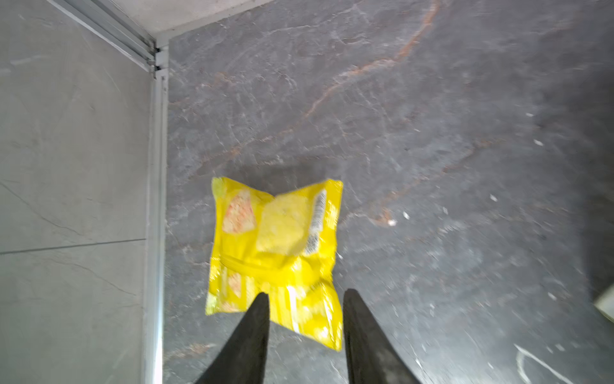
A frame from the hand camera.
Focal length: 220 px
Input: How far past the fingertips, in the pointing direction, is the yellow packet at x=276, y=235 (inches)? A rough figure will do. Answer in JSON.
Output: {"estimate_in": 3}
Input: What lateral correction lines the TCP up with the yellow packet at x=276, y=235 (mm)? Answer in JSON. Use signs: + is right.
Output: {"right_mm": -24}
